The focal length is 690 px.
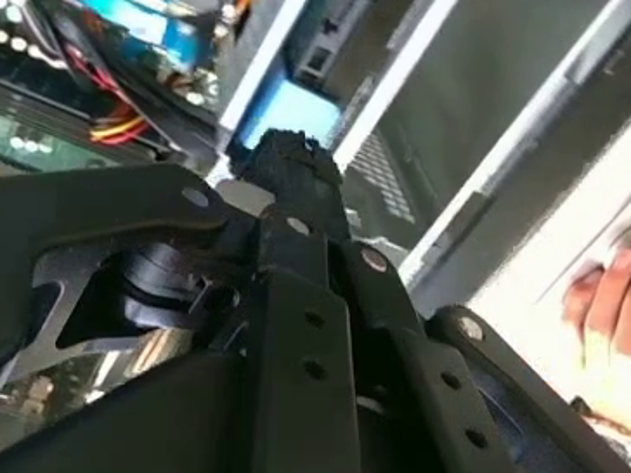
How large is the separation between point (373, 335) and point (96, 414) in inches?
1.92

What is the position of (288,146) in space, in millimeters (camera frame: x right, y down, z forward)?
(-6, -21, 158)

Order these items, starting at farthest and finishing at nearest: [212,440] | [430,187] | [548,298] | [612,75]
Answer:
[548,298], [430,187], [612,75], [212,440]

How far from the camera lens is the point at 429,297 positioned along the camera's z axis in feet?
0.815

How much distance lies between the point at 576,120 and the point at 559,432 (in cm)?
13.3

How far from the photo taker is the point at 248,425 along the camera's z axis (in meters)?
0.072

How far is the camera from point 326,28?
209 millimetres

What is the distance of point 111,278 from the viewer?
0.347 ft

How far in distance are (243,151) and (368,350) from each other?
0.452ft

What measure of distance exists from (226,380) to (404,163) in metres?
0.248

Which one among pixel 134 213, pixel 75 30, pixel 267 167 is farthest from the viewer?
pixel 75 30

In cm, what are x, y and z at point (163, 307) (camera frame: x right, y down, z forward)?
(-2.4, 1.1, 10.8)

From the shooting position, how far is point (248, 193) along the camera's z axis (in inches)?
5.45

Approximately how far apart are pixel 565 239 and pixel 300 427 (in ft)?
1.430

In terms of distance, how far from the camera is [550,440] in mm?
105

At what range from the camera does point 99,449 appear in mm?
66

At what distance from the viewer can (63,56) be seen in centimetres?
28.3

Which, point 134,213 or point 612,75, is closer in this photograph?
point 134,213

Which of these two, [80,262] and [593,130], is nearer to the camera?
[80,262]

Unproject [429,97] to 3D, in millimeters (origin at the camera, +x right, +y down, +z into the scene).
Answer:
(53, -66, 331)

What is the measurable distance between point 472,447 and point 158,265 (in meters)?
0.052

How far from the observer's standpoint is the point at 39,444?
0.063m

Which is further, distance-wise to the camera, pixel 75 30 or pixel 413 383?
pixel 75 30
